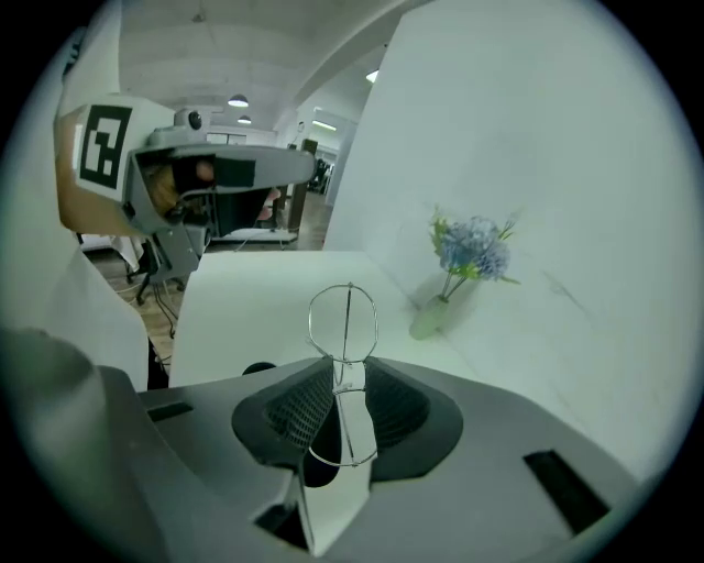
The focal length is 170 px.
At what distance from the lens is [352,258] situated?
61.9cm

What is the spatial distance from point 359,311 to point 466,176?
0.447 meters

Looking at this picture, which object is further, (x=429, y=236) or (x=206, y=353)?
(x=429, y=236)

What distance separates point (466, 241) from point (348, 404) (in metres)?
0.306

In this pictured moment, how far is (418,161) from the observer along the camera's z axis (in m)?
0.446

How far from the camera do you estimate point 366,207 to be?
2.265 feet

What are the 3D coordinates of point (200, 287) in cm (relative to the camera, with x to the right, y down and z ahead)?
(-34.7, 2.0, 30.3)

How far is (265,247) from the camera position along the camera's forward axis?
177.3 centimetres

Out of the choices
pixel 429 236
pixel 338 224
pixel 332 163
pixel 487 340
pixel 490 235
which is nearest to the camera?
pixel 490 235

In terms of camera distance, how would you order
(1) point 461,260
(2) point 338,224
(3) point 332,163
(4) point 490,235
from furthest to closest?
(3) point 332,163
(2) point 338,224
(1) point 461,260
(4) point 490,235

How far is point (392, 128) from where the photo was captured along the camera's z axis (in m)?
0.505

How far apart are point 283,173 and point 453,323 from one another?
1.620 feet

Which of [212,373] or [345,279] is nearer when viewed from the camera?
[212,373]

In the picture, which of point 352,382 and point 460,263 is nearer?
point 460,263

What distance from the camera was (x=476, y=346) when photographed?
35.6 cm

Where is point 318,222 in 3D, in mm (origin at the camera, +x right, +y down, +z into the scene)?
(-625, -1024, 2915)

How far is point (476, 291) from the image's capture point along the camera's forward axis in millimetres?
359

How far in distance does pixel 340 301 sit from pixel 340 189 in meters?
0.706

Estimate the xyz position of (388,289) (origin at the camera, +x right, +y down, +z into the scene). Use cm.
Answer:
(11.8, 3.6, 53.4)

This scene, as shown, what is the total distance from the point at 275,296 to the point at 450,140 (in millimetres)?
622

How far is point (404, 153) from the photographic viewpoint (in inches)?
19.10

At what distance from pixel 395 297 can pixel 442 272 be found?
0.161 m

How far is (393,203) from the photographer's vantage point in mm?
562
